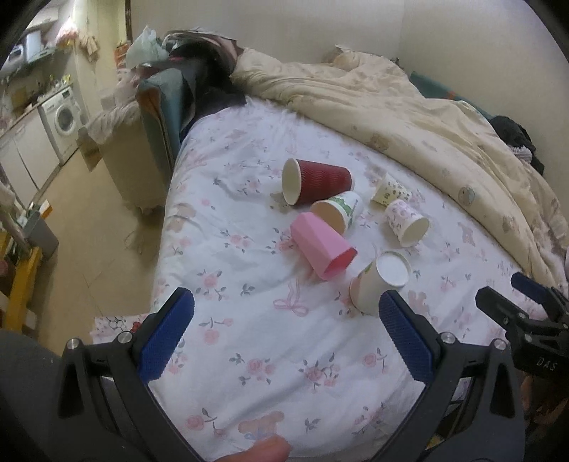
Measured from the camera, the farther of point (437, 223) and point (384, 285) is point (437, 223).
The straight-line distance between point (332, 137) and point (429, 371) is 65.3 cm.
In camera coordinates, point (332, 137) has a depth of 61.2 cm.
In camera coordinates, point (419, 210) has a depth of 42.5 cm.
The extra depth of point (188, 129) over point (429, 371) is 49.2 cm.
